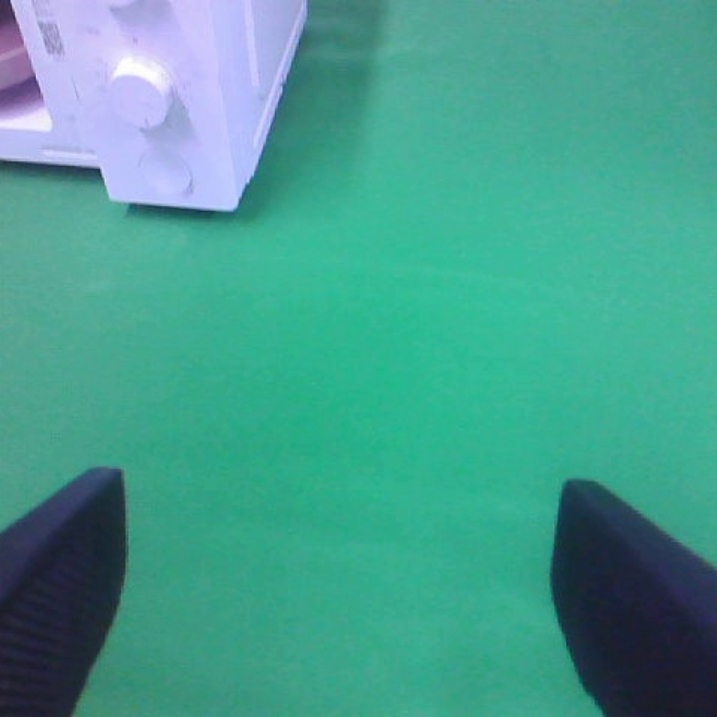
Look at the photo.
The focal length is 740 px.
Q: For alignment with the round button at pixel (x=141, y=85), is a left correction of the hand required? Answer yes or no.
A: yes
Q: Depth estimate for the round button at pixel (x=141, y=85), please. Reply in plain English.
A: Seen from the camera, the round button at pixel (x=141, y=85) lies at a depth of 0.438 m.
